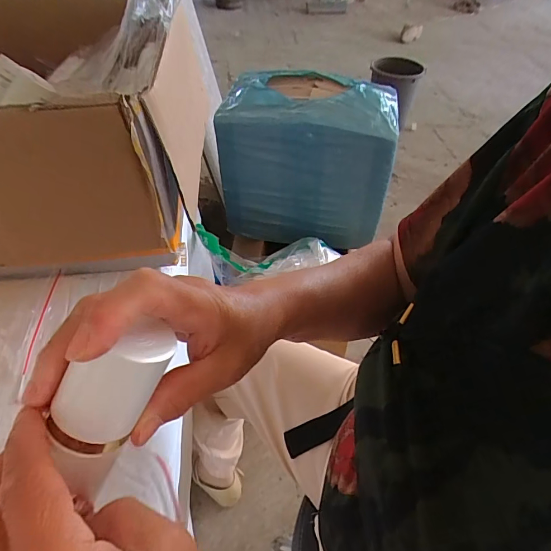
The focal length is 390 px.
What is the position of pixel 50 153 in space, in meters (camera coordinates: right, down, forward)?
(-0.202, -0.109, 0.349)

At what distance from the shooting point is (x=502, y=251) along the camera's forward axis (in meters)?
0.228

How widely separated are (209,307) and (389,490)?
16.0 cm

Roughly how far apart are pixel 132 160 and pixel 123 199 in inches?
1.95

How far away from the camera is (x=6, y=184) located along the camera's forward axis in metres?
0.367

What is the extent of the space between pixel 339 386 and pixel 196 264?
0.481m

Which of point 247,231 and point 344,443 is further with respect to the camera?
point 247,231

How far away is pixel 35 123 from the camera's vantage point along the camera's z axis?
327 millimetres

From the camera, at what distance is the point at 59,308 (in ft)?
1.455

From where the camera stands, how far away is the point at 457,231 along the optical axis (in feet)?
0.904

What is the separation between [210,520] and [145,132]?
834mm

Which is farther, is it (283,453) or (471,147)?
(471,147)

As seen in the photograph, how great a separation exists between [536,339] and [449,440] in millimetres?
74

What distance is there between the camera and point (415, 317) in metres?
0.274

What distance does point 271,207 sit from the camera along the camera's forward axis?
103.3 cm

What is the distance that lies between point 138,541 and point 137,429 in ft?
0.174

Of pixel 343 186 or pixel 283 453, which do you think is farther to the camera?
pixel 343 186

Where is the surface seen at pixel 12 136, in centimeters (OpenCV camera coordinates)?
(-22.4, -11.9, 33.3)

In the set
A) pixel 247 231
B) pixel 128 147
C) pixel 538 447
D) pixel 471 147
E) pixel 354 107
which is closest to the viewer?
pixel 538 447

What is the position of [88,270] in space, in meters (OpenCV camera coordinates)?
(-0.232, -0.007, 0.484)

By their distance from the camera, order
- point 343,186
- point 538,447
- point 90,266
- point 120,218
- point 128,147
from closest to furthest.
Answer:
point 538,447 < point 128,147 < point 120,218 < point 90,266 < point 343,186

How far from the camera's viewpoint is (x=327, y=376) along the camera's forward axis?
0.527 meters

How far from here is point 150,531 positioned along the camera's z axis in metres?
0.154
